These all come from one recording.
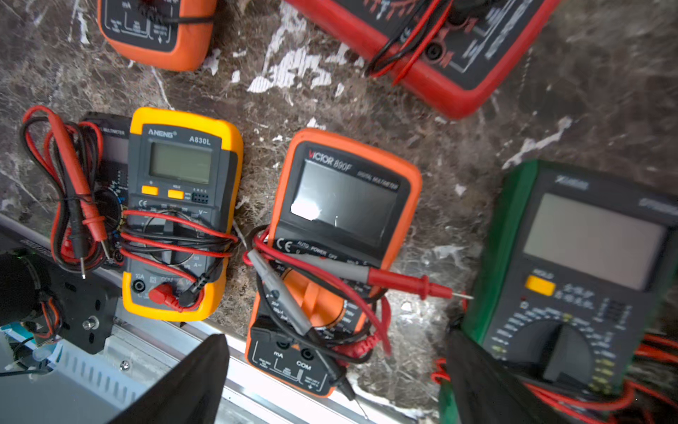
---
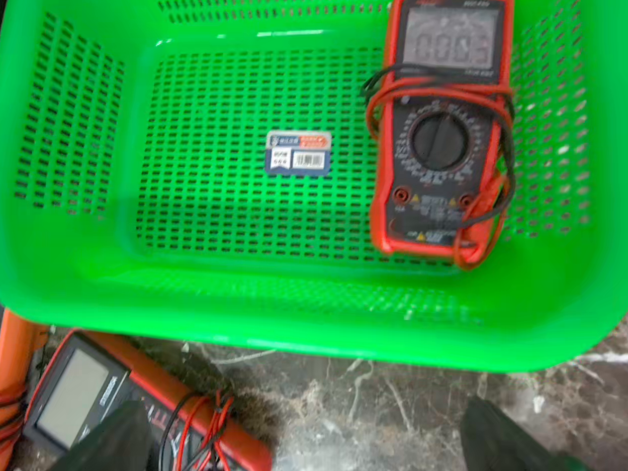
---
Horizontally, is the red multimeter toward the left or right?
Left
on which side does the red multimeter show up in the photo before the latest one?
Right
